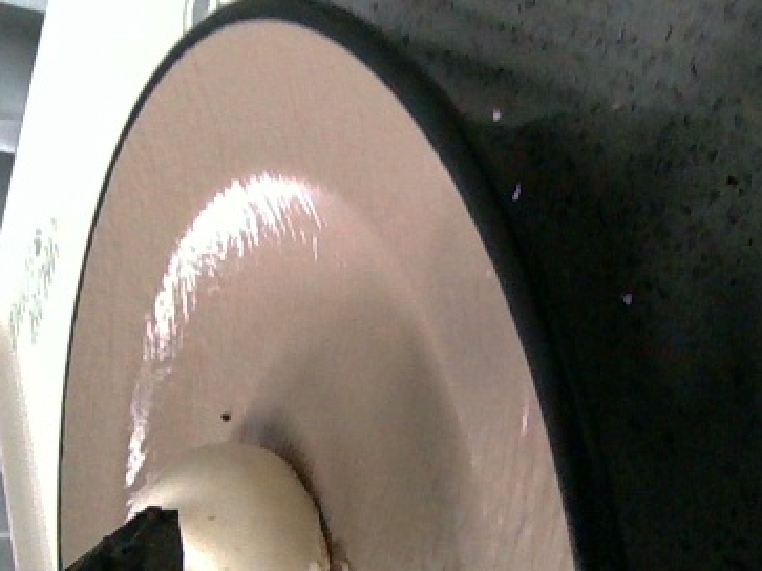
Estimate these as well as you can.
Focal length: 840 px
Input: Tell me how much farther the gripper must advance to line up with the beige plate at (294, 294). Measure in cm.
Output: 8.6 centimetres.
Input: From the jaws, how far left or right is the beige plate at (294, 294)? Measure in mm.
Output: Left: 38 millimetres.
